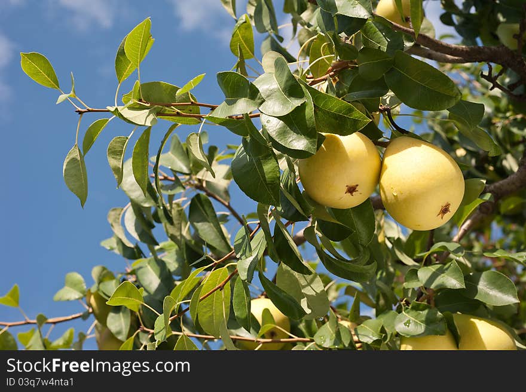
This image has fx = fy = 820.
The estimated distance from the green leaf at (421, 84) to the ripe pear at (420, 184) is 0.08 m.
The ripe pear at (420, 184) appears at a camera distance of 0.65 m.
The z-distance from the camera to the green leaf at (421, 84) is 0.66 m.
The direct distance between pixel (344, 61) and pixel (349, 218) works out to 0.13 m.
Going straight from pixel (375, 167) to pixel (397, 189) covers 0.03 m.
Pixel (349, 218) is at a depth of 0.70 m.
